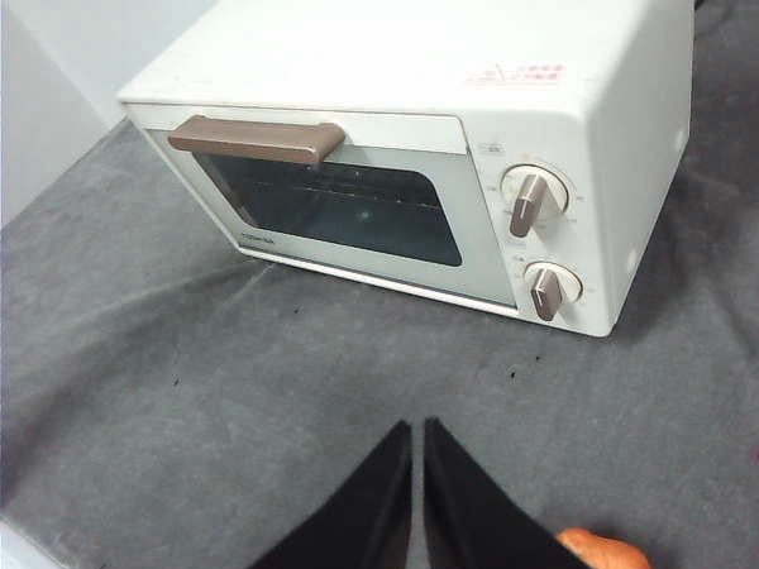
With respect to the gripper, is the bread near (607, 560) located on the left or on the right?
right
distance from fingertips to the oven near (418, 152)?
0.223 meters
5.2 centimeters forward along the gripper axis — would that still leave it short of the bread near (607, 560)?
yes
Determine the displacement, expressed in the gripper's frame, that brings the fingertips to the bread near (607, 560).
right 0.099 meters; down 0.161 meters; forward 0.124 meters
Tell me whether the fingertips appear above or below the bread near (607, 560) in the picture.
above
